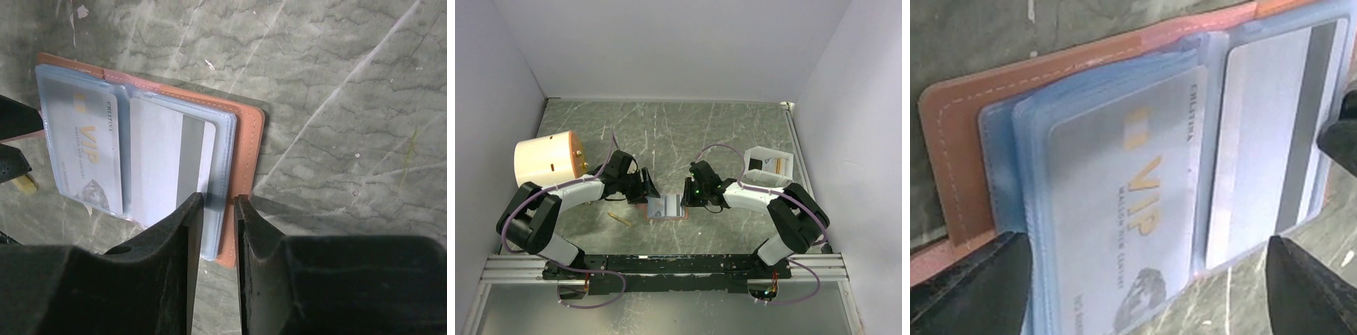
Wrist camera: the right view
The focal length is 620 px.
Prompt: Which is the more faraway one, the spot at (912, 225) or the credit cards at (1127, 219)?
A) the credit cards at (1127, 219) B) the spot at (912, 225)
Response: A

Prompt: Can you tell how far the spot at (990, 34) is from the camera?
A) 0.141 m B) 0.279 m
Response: A

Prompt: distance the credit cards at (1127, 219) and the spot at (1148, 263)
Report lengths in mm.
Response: 23 mm

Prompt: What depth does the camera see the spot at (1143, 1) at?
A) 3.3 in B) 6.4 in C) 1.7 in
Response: B

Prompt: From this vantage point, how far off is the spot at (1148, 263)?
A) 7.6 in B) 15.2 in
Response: A

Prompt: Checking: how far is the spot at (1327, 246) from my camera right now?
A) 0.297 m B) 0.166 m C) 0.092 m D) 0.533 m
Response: A

